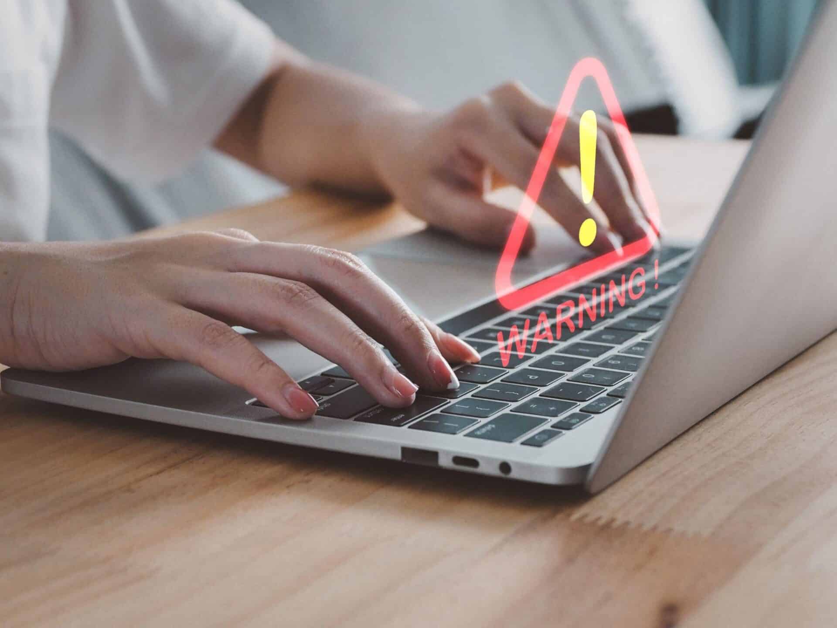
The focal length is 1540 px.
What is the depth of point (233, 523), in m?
0.593
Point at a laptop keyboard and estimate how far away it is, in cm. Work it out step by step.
Location: (527, 377)
Opposite edges: (256, 404), (685, 273)
Apparent size = sqrt((685 - 256)**2 + (404 - 273)**2) = 449 px
Actual size ~ 19.4 cm
Distance = focal length * actual size / apparent size = 1540 * 19.4 / 449 = 66.5 cm
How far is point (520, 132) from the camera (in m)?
0.963
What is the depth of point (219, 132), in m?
1.234
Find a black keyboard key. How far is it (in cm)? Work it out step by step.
Location: (401, 412)
Opposite edges: (355, 420), (446, 402)
Apparent size = sqrt((446 - 355)**2 + (420 - 402)**2) = 93 px
Actual size ~ 3.8 cm
Distance = focal length * actual size / apparent size = 1540 * 3.8 / 93 = 62.9 cm
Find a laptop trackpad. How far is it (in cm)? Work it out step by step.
Location: (460, 268)
Opposite edges: (377, 274), (582, 254)
Apparent size = sqrt((582 - 377)**2 + (274 - 254)**2) = 206 px
Actual size ~ 11.9 cm
Distance = focal length * actual size / apparent size = 1540 * 11.9 / 206 = 89.0 cm
